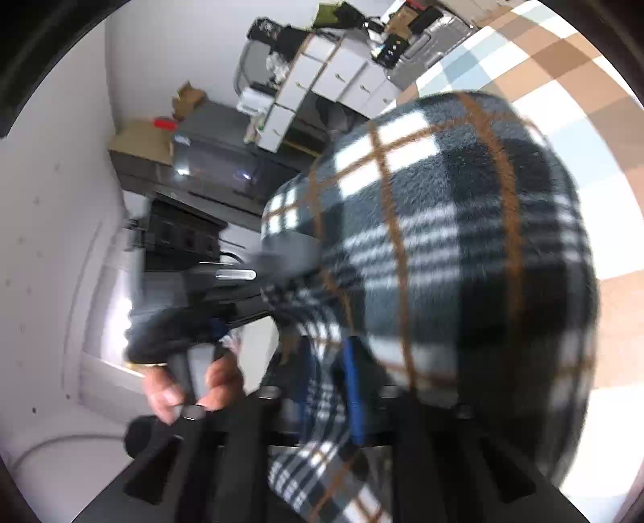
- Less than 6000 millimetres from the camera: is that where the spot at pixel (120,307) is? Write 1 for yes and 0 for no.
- 1
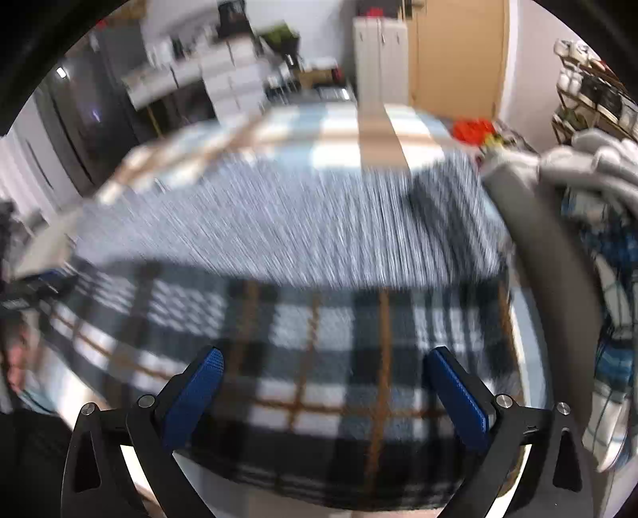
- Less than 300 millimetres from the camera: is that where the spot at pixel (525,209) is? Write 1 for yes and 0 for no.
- 1
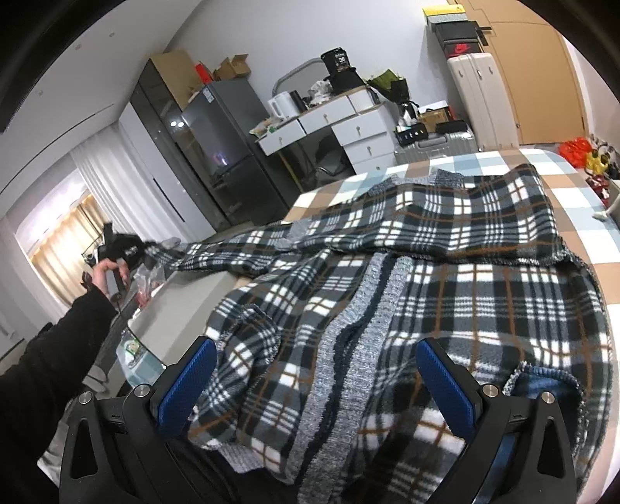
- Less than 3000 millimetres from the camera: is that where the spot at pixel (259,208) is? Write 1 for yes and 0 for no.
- 1
